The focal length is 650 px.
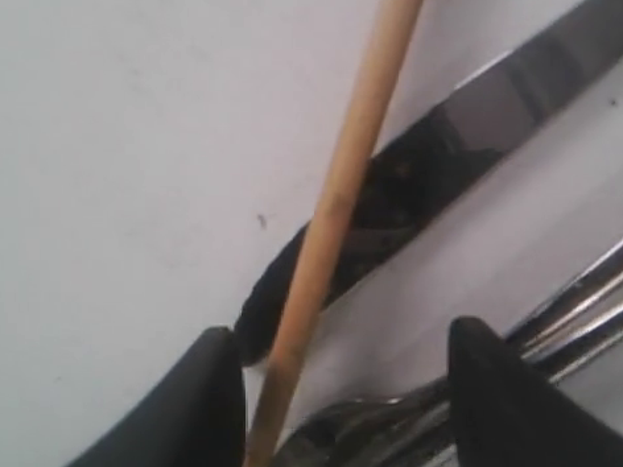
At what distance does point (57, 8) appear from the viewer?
0.123m

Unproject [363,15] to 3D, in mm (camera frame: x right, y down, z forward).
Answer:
(9, -40, 118)

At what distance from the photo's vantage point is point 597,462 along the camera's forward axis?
7.6 cm

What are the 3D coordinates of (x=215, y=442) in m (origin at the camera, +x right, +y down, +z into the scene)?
(-0.014, 0.032, 0.100)

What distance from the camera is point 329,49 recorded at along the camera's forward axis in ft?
0.394

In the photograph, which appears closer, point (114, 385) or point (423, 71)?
point (423, 71)

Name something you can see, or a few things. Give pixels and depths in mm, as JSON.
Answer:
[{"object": "steel knife", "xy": [481, 128], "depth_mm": 121}, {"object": "wooden chopstick", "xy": [349, 168], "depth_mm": 113}]

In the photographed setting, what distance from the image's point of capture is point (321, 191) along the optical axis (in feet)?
0.418

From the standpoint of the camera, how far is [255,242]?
13.2 centimetres

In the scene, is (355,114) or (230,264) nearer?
(355,114)

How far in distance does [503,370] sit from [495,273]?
3.4 cm

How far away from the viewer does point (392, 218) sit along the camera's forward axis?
0.411 ft

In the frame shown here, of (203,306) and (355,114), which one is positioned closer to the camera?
(355,114)

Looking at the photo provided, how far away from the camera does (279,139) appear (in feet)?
0.413

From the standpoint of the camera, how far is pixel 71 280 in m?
0.137

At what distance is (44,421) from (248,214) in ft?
0.218

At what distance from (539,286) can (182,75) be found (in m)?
0.082

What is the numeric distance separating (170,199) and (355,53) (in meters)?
0.046
